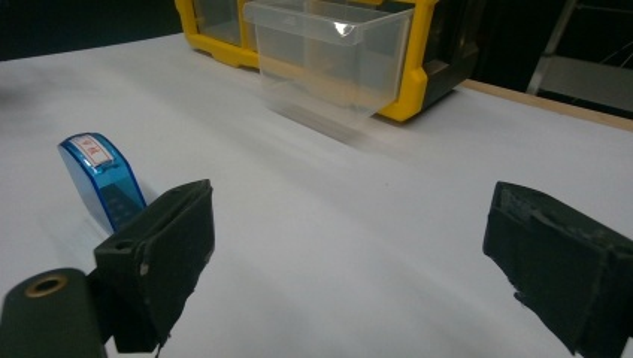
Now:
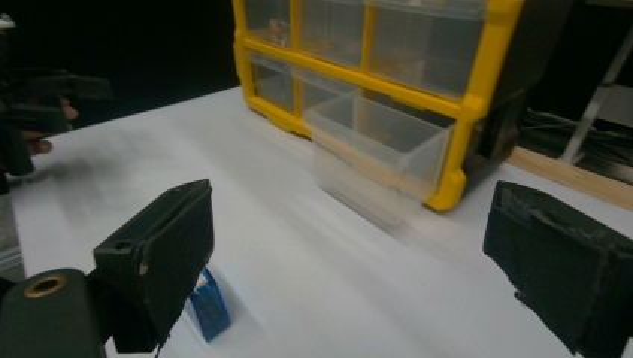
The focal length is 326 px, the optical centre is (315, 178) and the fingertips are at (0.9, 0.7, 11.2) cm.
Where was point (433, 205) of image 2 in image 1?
[393, 115]
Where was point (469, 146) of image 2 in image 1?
[429, 44]
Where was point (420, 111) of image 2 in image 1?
[377, 5]
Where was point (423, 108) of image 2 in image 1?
[379, 2]
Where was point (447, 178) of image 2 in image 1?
[407, 77]
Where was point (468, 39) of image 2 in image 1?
out of view
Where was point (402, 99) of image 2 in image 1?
out of view
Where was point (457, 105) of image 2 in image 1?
out of view
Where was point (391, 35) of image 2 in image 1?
out of view
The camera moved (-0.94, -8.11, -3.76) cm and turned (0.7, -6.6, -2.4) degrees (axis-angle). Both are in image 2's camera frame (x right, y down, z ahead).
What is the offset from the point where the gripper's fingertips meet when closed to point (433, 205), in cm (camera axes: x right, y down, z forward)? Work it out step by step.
Match in image 1: (393, 115)
Lens distortion: small
With the camera's turn undone = (393, 115) rotated by (-0.7, 6.6, 2.4) degrees = (436, 121)
Disparity in y = 121 - 205 = -84 px
Pixels from centre = 121 - 178 = -57 px
Depth = (focal length * move down - pixels from centre * move ahead) / disparity = (326 * (-8.11) - (-57) * (-3.76)) / (-84) = (-2643.86 - 214.32) / (-84) = -2858.18 / (-84) = 34.0 cm
Right of the camera = (x - centre x) * depth / focal length = (433 - 315) * 34.0 / 326 = 12.3 cm
Down from the camera = (y - centre y) * depth / focal length = (205 - 178) * 34.0 / 326 = 2.8 cm
From the fingertips = (right, down, depth) - fingertips = (12.3, 2.8, 34.0) - (0.9, 0.7, 11.2) = (11.4, 2.1, 22.8) cm
Between the fingers? no
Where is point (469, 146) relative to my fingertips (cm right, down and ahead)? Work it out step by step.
Match in image 1: (429, 44)
Lens distortion: small
With the camera's turn undone = (429, 44) rotated by (-0.7, 6.6, 2.4) degrees = (478, 48)
Disparity in y = 48 - 146 = -98 px
Pixels from centre = 48 - 178 = -130 px
Depth = (focal length * move down - pixels from centre * move ahead) / disparity = (326 * (-8.11) - (-130) * (-3.76)) / (-98) = (-2643.86 - 488.8) / (-98) = -3132.66 / (-98) = 32.0 cm
Right of the camera = (x - centre x) * depth / focal length = (469 - 315) * 32.0 / 326 = 15.1 cm
Down from the camera = (y - centre y) * depth / focal length = (146 - 178) * 32.0 / 326 = -3.1 cm
From the fingertips = (right, down, depth) - fingertips = (15.1, -3.1, 32.0) - (0.9, 0.7, 11.2) = (14.2, -3.8, 20.8) cm
Between the fingers? no
